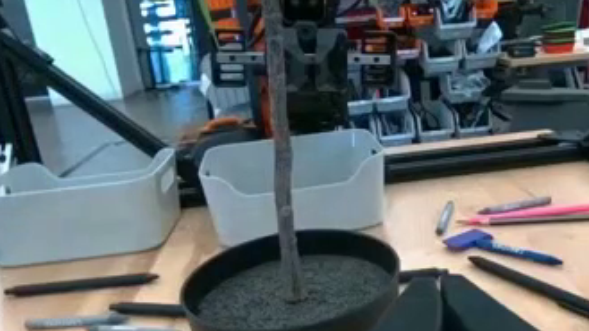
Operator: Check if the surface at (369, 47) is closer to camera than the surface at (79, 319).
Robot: nope
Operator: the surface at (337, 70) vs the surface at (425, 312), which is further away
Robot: surface at (337, 70)
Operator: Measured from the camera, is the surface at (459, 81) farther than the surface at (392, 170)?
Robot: yep
